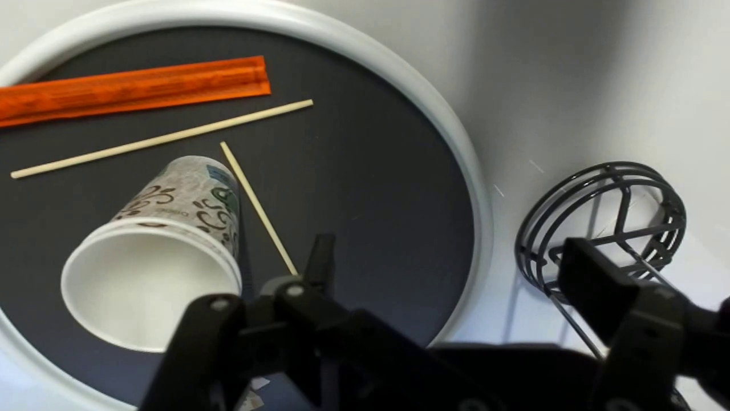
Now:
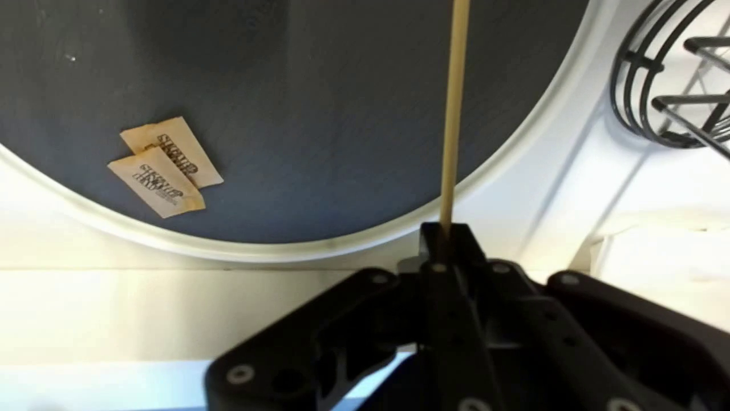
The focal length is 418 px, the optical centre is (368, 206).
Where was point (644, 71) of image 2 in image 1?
[533, 262]
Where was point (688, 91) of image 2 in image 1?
hidden
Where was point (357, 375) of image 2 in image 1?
on the gripper
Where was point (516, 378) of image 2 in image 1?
on the gripper
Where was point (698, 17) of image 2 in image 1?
[560, 225]
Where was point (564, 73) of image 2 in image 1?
[471, 274]
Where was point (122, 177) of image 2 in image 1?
hidden
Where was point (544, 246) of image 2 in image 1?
hidden
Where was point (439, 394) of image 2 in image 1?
on the gripper
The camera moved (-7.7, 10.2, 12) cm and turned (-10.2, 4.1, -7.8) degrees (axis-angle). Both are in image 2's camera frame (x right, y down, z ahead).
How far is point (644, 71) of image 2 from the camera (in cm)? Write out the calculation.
Match in image 1: (533, 262)
Lens distortion: small
Corrected for the turn = (533, 262) rotated by (10.2, -4.1, 7.8) degrees = (494, 206)
Disparity in x = 494 − 644 = -150 px
Pixels from centre = 494 − 368 = 126 px
Depth = (focal length × move right − pixels from centre × move ahead) ÷ disparity = (418 × (-7.7) − 126 × 12) ÷ (-150) = (-3218.6 − 1512) ÷ (-150) = -4730.6 ÷ (-150) = 31.5 cm
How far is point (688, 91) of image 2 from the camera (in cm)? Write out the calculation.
Match in image 1: hidden, so can't triangulate
Depth ≈ 33.7 cm
